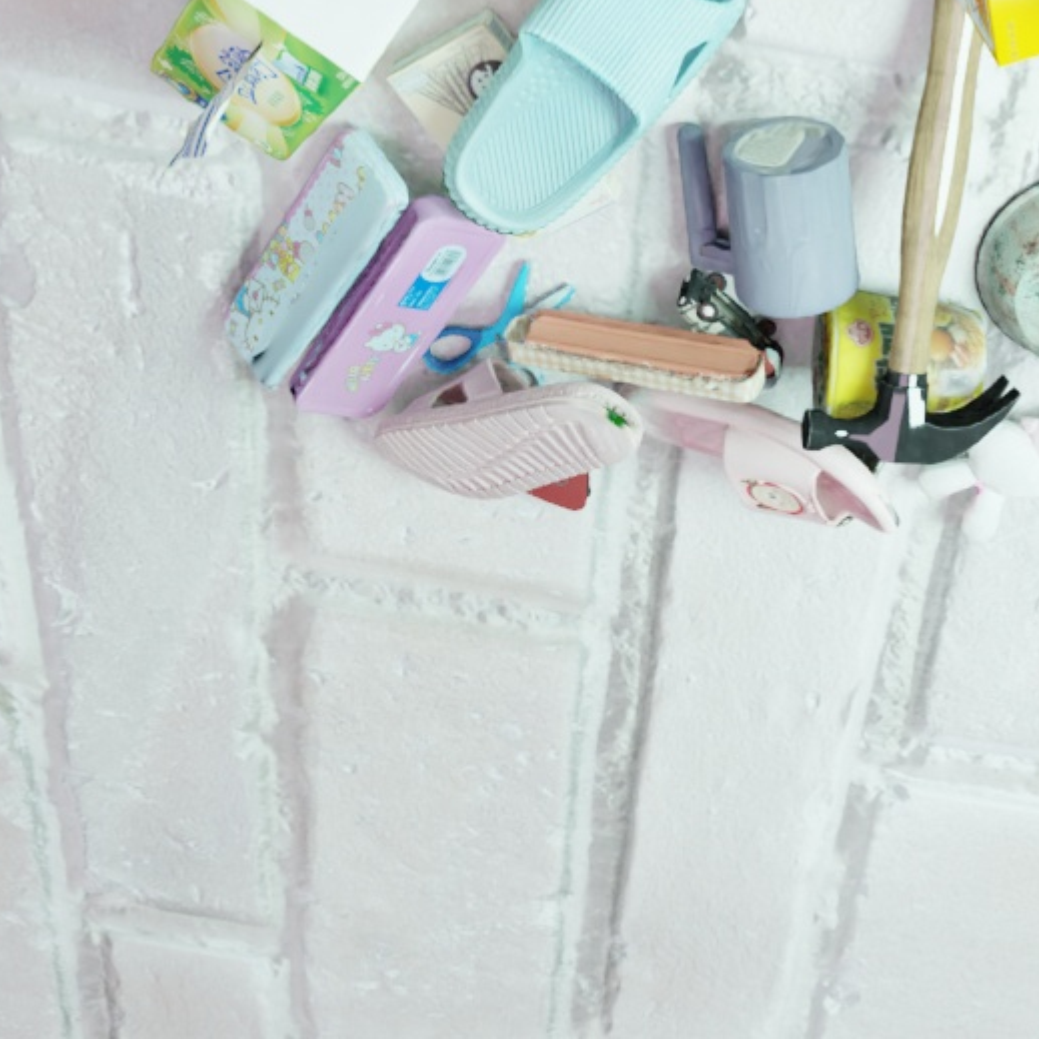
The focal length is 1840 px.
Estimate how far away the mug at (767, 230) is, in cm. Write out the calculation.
Edges: (767, 117), (768, 318)
Actual size: about 13.1 cm
Size in the image = sqrt((768 - 767)^2 + (318 - 117)^2) = 201 px
Distance from the camera = focal length * actual size / size in the image = 1840 * 13.1 / 201 = 119.9 cm
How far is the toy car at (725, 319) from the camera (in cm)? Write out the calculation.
Edges: (680, 285), (784, 352)
Actual size: about 8.5 cm
Size in the image = sqrt((784 - 680)^2 + (352 - 285)^2) = 124 px
Distance from the camera = focal length * actual size / size in the image = 1840 * 8.5 / 124 = 126.1 cm
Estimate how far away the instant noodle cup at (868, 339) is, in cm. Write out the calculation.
Edges: (812, 353), (987, 353)
Actual size: about 11.8 cm
Size in the image = 987 - 812 = 175 px
Distance from the camera = focal length * actual size / size in the image = 1840 * 11.8 / 175 = 124.1 cm
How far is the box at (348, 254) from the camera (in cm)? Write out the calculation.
Edges: (446, 198), (298, 404)
Actual size: about 17.5 cm
Size in the image = sqrt((446 - 298)^2 + (404 - 198)^2) = 254 px
Distance from the camera = focal length * actual size / size in the image = 1840 * 17.5 / 254 = 126.8 cm
